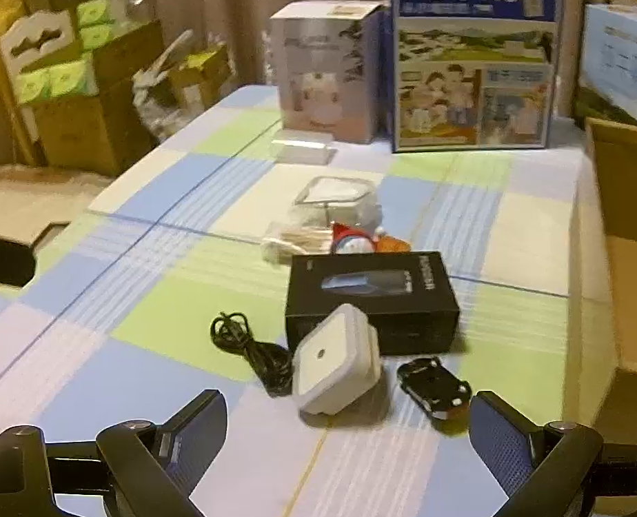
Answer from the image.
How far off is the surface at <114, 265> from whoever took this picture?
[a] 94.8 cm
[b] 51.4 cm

[b] 51.4 cm

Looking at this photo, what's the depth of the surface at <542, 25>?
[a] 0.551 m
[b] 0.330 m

[a] 0.551 m

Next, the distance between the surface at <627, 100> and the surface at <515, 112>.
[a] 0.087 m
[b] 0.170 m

[b] 0.170 m

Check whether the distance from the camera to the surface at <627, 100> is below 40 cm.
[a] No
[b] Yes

[a] No

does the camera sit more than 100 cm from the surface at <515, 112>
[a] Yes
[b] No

[b] No

